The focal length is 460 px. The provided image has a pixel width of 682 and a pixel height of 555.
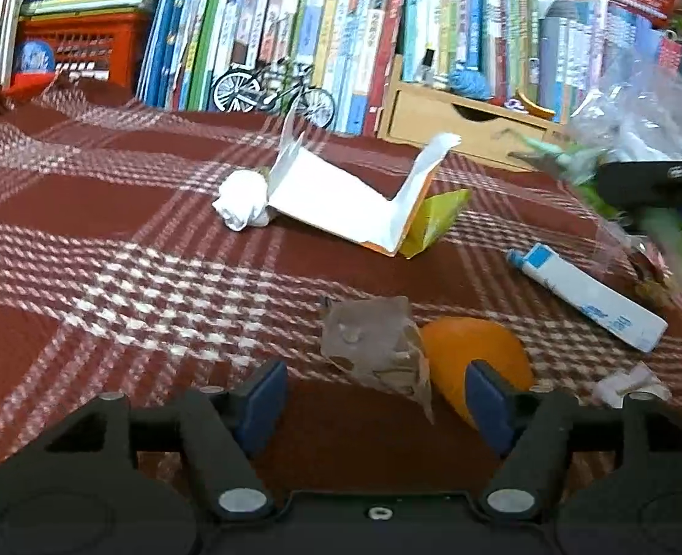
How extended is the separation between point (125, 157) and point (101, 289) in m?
0.20

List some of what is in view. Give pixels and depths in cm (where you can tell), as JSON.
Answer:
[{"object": "red plaid-covered table", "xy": [76, 264], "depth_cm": 20.9}, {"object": "crumpled brown wrapper", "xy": [376, 342]}]

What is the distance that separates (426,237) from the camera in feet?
0.97

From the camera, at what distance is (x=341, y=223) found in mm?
286

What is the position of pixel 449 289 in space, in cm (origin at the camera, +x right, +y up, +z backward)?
(6.3, -0.7, -26.3)

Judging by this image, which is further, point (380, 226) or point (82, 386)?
point (380, 226)

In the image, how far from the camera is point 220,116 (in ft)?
1.79

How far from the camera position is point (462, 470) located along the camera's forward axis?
5.89 inches

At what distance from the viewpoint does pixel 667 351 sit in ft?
0.78

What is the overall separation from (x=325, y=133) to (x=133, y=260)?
0.40 m

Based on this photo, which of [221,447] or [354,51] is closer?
[221,447]

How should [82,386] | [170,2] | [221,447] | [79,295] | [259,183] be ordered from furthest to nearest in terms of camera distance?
[170,2] → [259,183] → [79,295] → [82,386] → [221,447]

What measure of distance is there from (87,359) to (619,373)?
0.24 metres

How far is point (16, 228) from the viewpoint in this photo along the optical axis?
223 mm

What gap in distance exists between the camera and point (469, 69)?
607mm

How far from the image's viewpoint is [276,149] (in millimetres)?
453

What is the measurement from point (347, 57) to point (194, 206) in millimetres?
426

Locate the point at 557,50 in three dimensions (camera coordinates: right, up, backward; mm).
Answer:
(327, 348, -582)
